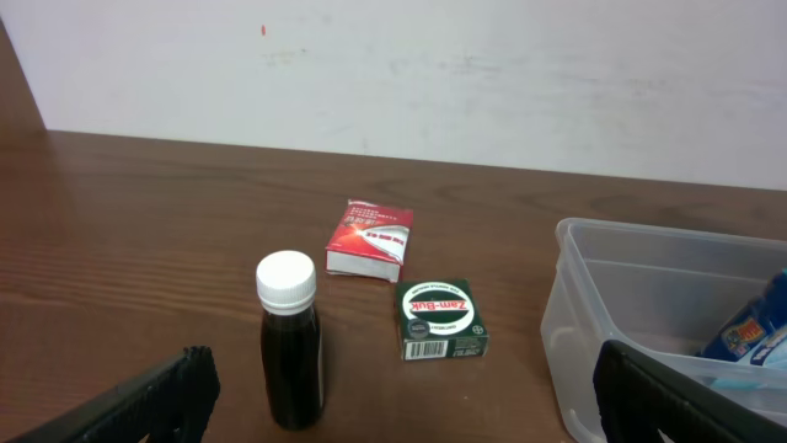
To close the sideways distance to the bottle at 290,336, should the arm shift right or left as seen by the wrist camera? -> Left.
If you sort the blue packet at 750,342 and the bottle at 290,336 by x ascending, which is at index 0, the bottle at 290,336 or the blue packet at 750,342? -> The bottle.
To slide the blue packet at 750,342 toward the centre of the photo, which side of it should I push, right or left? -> Right.
